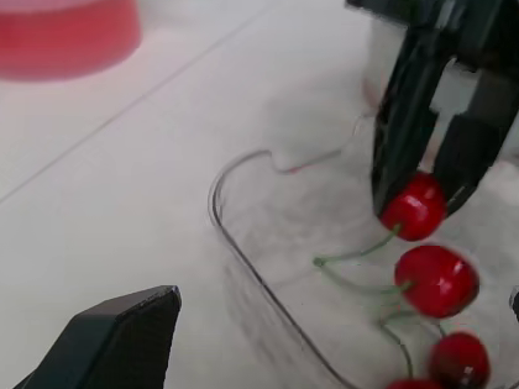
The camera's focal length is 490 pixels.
Input: How wide do my fingers need to spread to hold the cherry at (440,283)?
[A] 3.1 cm
[B] 0.9 cm
[C] 1.7 cm
[D] 0.5 cm
Output: A
